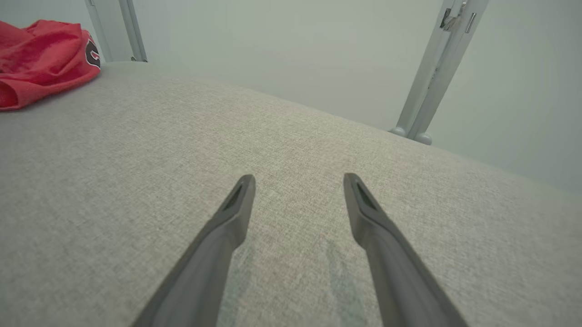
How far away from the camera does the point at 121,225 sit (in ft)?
0.420

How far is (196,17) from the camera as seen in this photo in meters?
0.621

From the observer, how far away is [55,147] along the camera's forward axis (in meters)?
0.189

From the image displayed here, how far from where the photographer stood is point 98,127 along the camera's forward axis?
218mm

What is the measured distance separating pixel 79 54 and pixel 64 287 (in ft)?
1.220

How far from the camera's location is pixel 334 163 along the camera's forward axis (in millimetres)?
182

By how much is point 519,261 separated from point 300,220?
0.122 m

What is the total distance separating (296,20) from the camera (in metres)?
0.491

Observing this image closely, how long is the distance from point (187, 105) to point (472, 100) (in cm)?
49.6

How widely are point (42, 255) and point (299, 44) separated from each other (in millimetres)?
544

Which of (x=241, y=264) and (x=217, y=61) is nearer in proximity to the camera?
(x=241, y=264)

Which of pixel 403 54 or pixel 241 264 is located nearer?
pixel 241 264

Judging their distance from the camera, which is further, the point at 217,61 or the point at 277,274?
the point at 217,61

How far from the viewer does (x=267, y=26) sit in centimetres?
53.2

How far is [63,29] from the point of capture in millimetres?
296

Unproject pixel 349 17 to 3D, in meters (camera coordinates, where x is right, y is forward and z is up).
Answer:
(0.117, 0.438, 0.295)

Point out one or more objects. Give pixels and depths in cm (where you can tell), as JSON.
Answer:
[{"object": "garment", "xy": [40, 59]}, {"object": "metal post", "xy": [436, 68], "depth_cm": 41.5}]

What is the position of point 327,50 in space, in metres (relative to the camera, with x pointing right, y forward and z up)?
(0.081, 0.494, 0.254)
